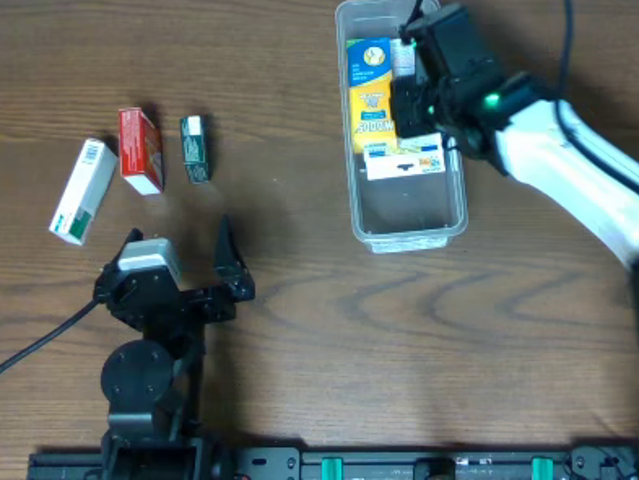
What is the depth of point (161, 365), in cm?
59.7
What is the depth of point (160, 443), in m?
0.65
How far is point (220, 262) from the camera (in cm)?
70.5
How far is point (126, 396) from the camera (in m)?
0.58
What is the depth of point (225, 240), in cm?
72.8
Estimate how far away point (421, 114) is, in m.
0.78
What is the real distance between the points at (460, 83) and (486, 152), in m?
0.07
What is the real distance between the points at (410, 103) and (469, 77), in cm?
12.7
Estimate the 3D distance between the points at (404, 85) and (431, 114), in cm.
4.9
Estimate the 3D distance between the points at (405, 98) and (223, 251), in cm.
24.5
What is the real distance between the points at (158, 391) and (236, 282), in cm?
15.0
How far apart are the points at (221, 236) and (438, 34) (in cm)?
28.8
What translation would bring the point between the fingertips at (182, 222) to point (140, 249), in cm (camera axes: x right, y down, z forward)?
-4.4, 2.9, 0.0
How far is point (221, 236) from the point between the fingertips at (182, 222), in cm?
6.1
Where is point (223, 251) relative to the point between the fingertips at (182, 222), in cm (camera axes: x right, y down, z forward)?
5.4, 2.6, -5.1
